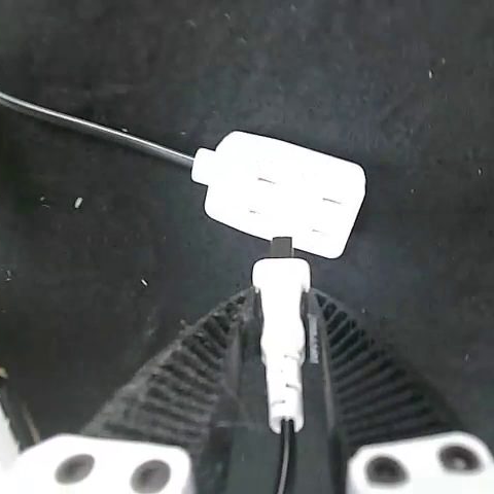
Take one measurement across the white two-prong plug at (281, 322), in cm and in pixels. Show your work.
Actual size ≈ 4.4 cm
Endpoints: (281, 258), (281, 421)
Size in pixels = 421 - 258 = 163 px
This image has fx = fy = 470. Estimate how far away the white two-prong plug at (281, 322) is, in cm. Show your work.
Depth = focal length × actual size / size in pixels = 470 × 4.4 / 163 = 12.7 cm
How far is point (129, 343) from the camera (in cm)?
20.0
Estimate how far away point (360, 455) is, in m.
0.075
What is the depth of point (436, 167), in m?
0.163
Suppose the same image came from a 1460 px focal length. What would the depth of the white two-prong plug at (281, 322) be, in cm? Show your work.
Depth = focal length × actual size / size in pixels = 1460 × 4.4 / 163 = 39.4 cm
